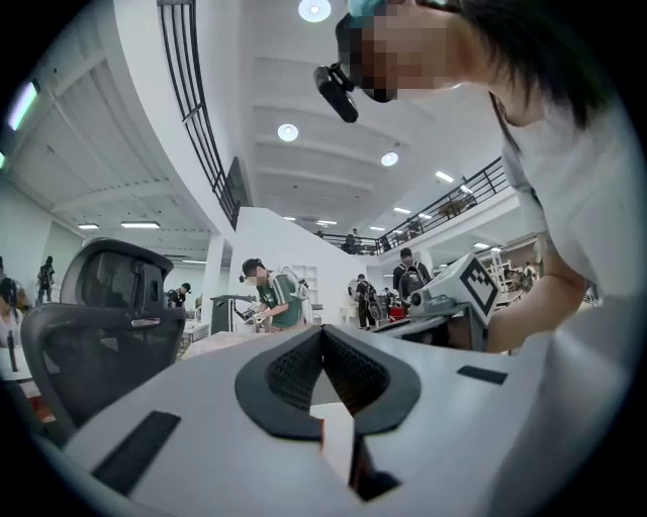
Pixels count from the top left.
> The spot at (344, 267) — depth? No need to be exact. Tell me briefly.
Estimated at 4.7 m.
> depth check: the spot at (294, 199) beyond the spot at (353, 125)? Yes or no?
yes
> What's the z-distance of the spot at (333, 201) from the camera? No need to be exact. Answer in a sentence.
The spot at (333, 201) sits about 6.7 m away.
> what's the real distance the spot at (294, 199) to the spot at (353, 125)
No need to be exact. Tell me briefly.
Close to 3.7 m.
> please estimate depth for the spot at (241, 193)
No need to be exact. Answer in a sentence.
It's about 5.1 m away.
